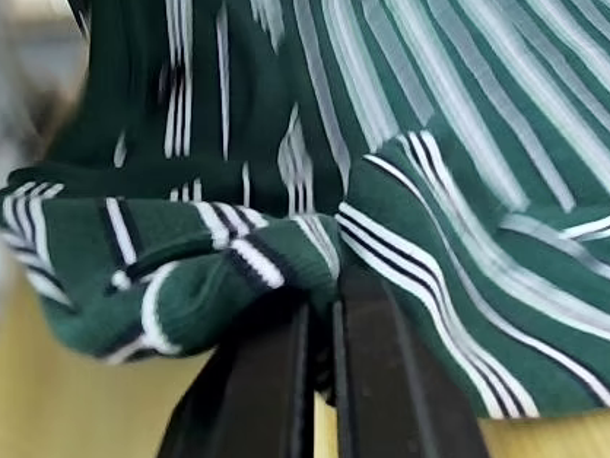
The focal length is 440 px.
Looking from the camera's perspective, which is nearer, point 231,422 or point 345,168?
point 231,422

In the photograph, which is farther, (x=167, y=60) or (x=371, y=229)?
(x=167, y=60)

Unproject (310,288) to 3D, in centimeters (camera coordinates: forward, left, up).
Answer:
(7.4, -0.1, -1.0)

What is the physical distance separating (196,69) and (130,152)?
49 mm

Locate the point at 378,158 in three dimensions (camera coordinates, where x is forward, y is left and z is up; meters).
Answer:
(0.150, -0.025, 0.024)

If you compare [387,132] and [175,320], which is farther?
[387,132]

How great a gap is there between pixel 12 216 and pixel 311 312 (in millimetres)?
84

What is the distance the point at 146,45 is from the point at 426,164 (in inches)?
4.99

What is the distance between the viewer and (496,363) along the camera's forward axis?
11.4 cm

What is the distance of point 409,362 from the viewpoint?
63 millimetres

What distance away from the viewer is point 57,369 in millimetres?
130

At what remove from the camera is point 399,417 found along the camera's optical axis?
0.057 m

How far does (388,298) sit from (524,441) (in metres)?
0.075

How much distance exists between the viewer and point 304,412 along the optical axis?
6.0cm

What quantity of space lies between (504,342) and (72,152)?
0.155 m

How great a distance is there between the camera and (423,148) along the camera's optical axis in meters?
0.158

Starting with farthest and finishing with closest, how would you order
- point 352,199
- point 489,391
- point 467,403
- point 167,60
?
point 167,60, point 352,199, point 489,391, point 467,403

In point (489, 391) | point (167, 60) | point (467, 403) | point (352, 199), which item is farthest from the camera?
point (167, 60)

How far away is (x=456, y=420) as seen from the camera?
5.7 cm

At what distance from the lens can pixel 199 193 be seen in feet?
0.485

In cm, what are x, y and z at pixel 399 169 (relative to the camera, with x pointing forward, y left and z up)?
(14.4, -3.1, 1.9)

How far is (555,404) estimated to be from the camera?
11.2cm
